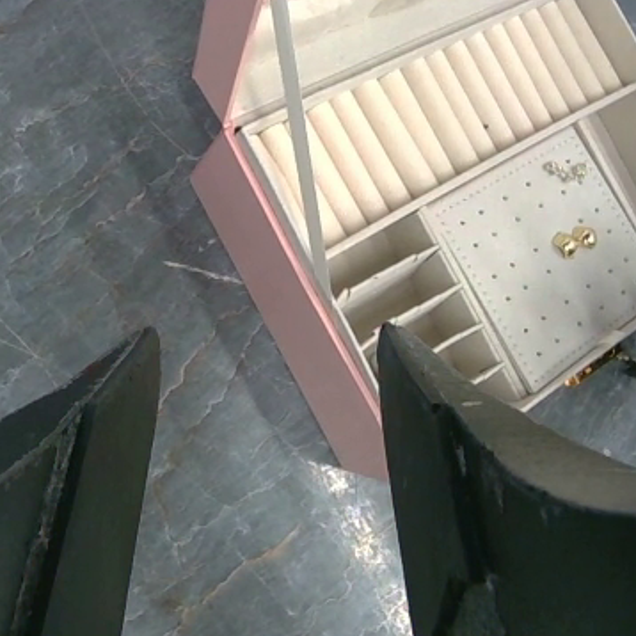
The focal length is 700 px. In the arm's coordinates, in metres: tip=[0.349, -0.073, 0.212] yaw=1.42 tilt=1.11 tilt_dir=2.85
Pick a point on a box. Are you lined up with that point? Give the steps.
Box: pixel (437, 98)
Spot straight below the gripper: (155, 376)
Offset right in the picture ≈ 0.123 m
Offset up in the picture ≈ 0.130 m
Picture right, in the arm's axes = (cos(yaw), sin(yaw)) = (cos(1.42), sin(1.42)) = (0.150, 0.989)
Picture up, in the arm's axes = (-sin(yaw), cos(yaw)) = (-0.989, 0.150)
Move = offset right * picture right + offset up * picture up = 0.123 * (0.150, 0.989) + 0.130 * (-0.989, 0.150) = (-0.110, 0.141) m
Goal = tip + move = (0.349, -0.073) + (-0.110, 0.141) = (0.239, 0.068) m
Length of the move = sqrt((-0.110)^2 + 0.141^2) = 0.179 m
Lined up (within 0.02 m)? 0.179 >= 0.02, so no
